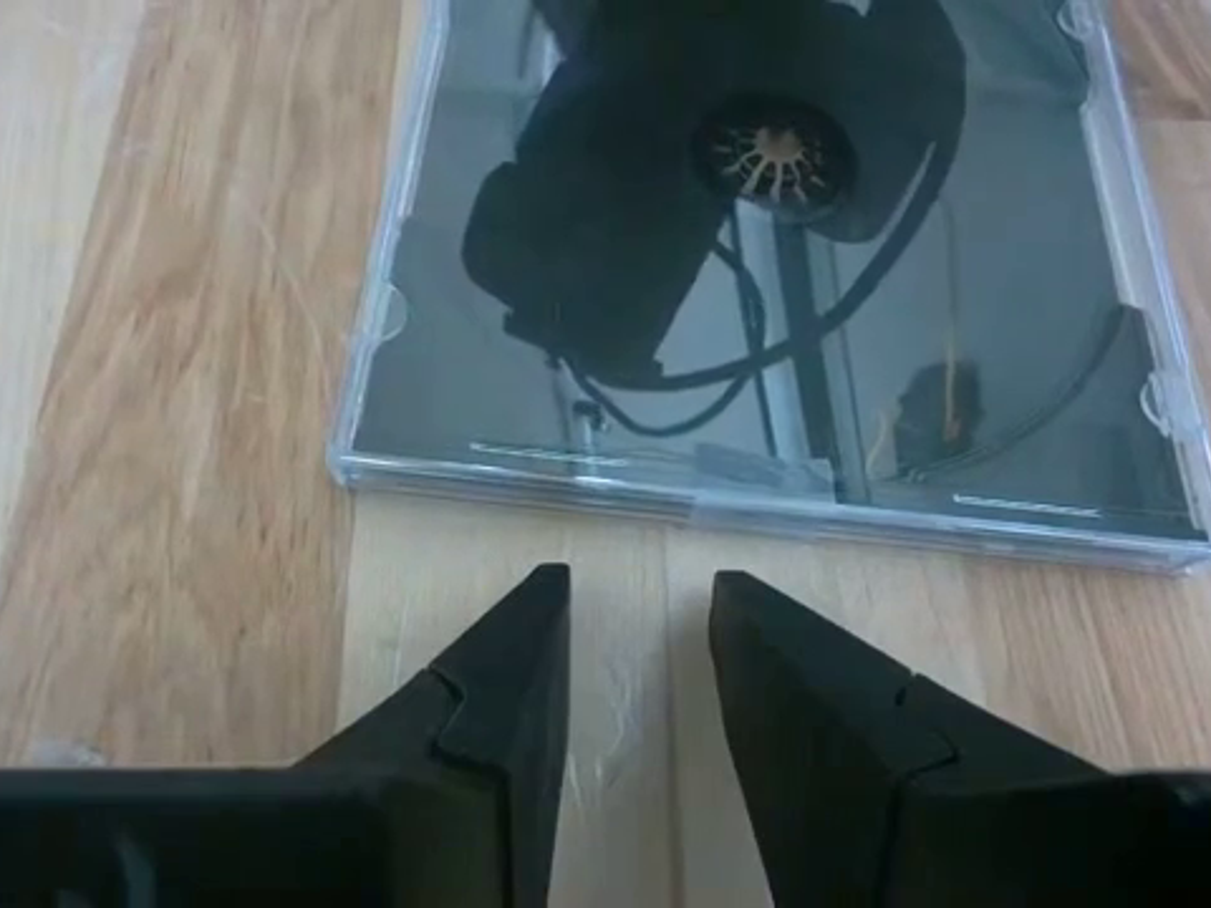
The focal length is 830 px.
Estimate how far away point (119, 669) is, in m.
0.098
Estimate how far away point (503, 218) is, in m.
0.126
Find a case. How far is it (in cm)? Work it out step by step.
Position in the image: (768, 303)
Edges: (385, 212), (1170, 290)
Apparent span = sqrt((1170 - 385)**2 + (290 - 212)**2) = 789 px
Actual span ~ 12.5 cm
Depth = focal length * actual span / apparent span = 830 * 12.5 / 789 = 13.1 cm
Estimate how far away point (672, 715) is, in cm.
10.2
